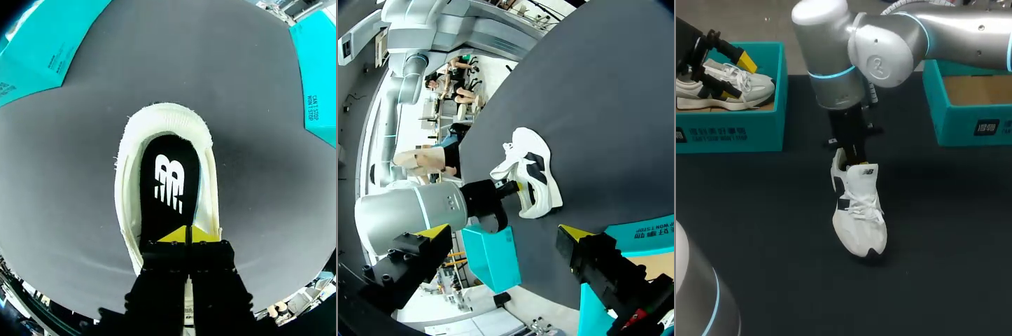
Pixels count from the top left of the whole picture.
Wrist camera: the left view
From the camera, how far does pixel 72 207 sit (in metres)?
0.18

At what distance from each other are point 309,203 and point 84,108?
451 millimetres

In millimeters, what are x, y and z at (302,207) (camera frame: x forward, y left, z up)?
(203, -279, -83)

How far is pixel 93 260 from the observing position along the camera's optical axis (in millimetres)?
199

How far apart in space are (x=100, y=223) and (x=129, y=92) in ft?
0.60

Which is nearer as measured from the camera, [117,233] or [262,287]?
[117,233]

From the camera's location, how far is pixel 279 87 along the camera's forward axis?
16.7 cm

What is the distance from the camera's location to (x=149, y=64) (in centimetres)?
16.0

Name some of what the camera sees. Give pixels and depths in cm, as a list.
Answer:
- white logo (169, 181): 14.1 cm

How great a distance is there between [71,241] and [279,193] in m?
0.37

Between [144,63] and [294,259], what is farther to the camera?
[294,259]

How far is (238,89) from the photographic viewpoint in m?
0.17

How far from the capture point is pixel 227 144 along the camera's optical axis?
7.05 inches

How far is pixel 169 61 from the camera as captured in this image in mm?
160

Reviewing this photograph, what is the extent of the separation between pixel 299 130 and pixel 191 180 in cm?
22.8

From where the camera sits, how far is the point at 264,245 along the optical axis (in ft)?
0.69

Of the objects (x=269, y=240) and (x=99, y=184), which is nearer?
(x=99, y=184)

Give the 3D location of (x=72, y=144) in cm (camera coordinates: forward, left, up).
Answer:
(17.1, 13.4, 3.3)
